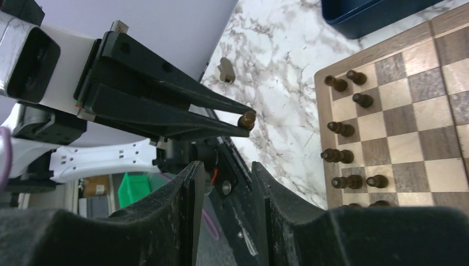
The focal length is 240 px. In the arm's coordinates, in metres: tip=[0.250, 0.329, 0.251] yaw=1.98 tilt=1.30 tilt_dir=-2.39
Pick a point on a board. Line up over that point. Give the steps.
Board: at (407, 144)
Where the gripper would land: (362, 178)
Error right in the picture ≈ 0.042 m
Error up in the picture ≈ 0.033 m
Picture right, in the arm's axes = (cos(yaw), sin(yaw)) = (cos(1.98), sin(1.98)) = (-0.398, 0.917)
Picture up, in the arm's axes = (-sin(yaw), cos(yaw)) = (-0.917, -0.398)
Move = error right × picture right + error up × picture up = 0.042 × (-0.398, 0.917) + 0.033 × (-0.917, -0.398) = (-0.047, 0.025) m
New position = tip + move = (0.250, 0.329) + (-0.047, 0.025) = (0.203, 0.354) m
Distance to move = √((-0.047)² + 0.025²) = 0.053 m
Already lined up (within 0.02 m)? 0.053 ≥ 0.02, so no
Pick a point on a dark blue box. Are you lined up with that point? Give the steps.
Dark blue box: at (357, 16)
Where the gripper would land: (362, 178)
Error right in the picture ≈ 0.025 m (measured in the arm's xy plane; from this camera angle, the point appears left of the landing spot)
Error up in the picture ≈ 0.191 m
Picture right, in the arm's axes = (cos(yaw), sin(yaw)) = (cos(1.98), sin(1.98)) = (-0.398, 0.917)
Picture up, in the arm's axes = (-sin(yaw), cos(yaw)) = (-0.917, -0.398)
Move = error right × picture right + error up × picture up = 0.025 × (-0.398, 0.917) + 0.191 × (-0.917, -0.398) = (-0.185, -0.053) m
New position = tip + move = (0.250, 0.329) + (-0.185, -0.053) = (0.065, 0.276) m
Distance to move = √((-0.185)² + (-0.053)²) = 0.192 m
Lined up (within 0.02 m)? 0.192 ≥ 0.02, so no
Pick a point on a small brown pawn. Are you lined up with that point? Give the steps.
Small brown pawn: at (355, 76)
Where the gripper would land: (362, 178)
Error right in the picture ≈ 0.009 m (measured in the arm's xy plane; from this camera angle, the point appears left of the landing spot)
Error up in the picture ≈ 0.119 m
Picture right, in the arm's axes = (cos(yaw), sin(yaw)) = (cos(1.98), sin(1.98)) = (-0.398, 0.917)
Picture up, in the arm's axes = (-sin(yaw), cos(yaw)) = (-0.917, -0.398)
Move = error right × picture right + error up × picture up = 0.009 × (-0.398, 0.917) + 0.119 × (-0.917, -0.398) = (-0.113, -0.039) m
New position = tip + move = (0.250, 0.329) + (-0.113, -0.039) = (0.137, 0.290) m
Distance to move = √((-0.113)² + (-0.039)²) = 0.120 m
Lined up (within 0.02 m)? 0.120 ≥ 0.02, so no
